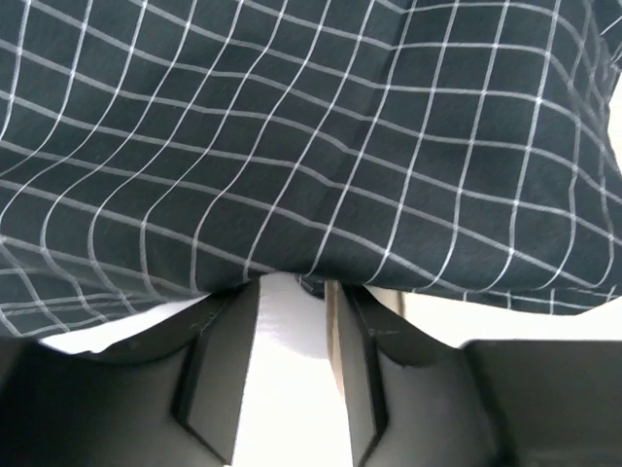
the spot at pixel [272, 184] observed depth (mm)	119
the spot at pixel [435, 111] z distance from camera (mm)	131
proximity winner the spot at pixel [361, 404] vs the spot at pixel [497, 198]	spot at pixel [361, 404]
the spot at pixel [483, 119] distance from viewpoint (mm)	125
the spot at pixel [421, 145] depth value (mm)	126
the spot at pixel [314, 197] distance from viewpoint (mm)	117
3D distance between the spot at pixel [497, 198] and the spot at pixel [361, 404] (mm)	74
